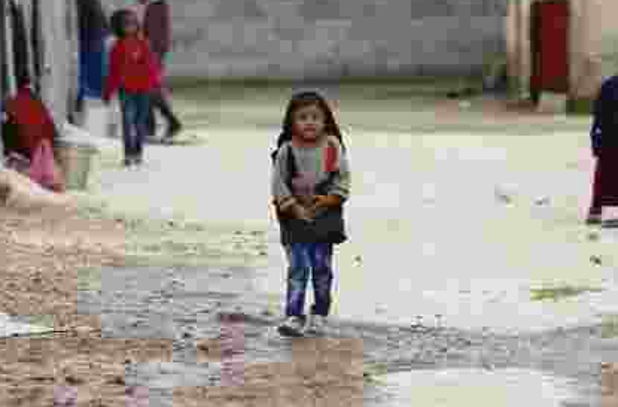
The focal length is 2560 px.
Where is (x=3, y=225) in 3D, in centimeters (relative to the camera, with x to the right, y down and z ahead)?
(-209, 15, 1752)

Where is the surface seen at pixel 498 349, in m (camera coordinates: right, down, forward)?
(0.87, 0.68, 11.85)

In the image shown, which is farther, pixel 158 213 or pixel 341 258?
pixel 158 213

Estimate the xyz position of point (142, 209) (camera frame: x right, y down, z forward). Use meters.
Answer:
(-1.27, 0.05, 19.50)

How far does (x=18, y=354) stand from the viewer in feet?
38.1

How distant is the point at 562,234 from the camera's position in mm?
16996

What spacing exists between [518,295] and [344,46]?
2594 centimetres

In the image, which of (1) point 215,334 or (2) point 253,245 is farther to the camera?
(2) point 253,245

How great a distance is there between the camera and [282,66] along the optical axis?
3956 centimetres

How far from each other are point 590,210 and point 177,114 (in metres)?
15.3

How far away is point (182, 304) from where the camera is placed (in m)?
13.7

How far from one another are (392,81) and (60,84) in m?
12.5

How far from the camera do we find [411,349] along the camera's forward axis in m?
11.8

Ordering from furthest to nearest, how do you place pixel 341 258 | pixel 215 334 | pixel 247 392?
pixel 341 258 → pixel 215 334 → pixel 247 392

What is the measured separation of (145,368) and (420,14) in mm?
28548

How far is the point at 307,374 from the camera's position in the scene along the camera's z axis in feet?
36.1

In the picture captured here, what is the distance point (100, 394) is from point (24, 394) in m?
0.31

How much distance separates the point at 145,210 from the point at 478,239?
348 cm

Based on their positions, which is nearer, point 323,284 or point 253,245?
point 323,284

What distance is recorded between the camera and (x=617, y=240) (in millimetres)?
16607

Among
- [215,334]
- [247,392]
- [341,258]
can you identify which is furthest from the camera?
[341,258]

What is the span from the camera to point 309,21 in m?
39.4

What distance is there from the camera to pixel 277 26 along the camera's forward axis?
39359 millimetres
